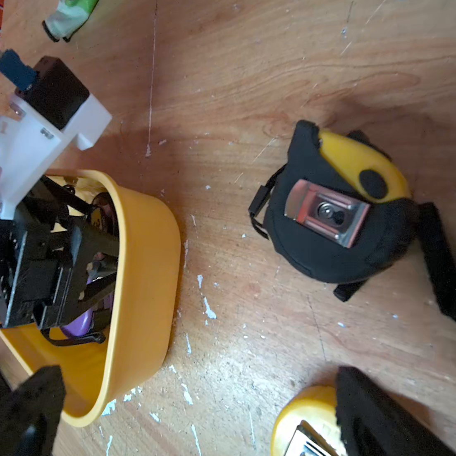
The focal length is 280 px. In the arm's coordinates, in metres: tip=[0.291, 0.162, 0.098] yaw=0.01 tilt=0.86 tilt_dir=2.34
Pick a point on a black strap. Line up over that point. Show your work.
Black strap: pixel (262, 194)
Where the gripper would land: (297, 334)
Gap right in the picture ≈ -0.009 m
Gap up in the picture ≈ 0.075 m
Picture right, in the arm's axes = (cos(yaw), sin(yaw)) = (cos(0.01), sin(0.01)) = (1.000, 0.010)
Picture up, in the arm's axes = (-sin(yaw), cos(yaw)) = (-0.010, 1.000)
Move = gap right * picture right + gap up * picture up = -0.009 * (1.000, 0.010) + 0.075 * (-0.010, 1.000) = (-0.010, 0.075) m
Target = tip + move = (0.291, 0.162) + (-0.010, 0.075) = (0.281, 0.237) m
Distance to move = sqrt((-0.010)^2 + 0.075^2) = 0.076 m
Lined up before the move (within 0.02 m)? 0.076 >= 0.02, so no
